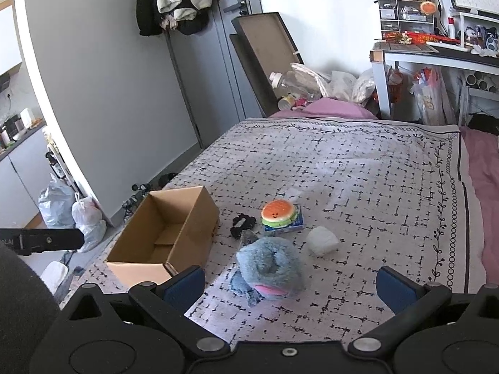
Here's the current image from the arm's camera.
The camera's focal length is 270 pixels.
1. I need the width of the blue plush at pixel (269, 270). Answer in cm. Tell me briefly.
My estimate is 8.9cm.
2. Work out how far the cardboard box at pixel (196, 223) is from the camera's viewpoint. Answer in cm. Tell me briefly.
Roughly 46.0cm.
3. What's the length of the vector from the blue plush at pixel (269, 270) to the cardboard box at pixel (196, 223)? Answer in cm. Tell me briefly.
roughly 18.2cm
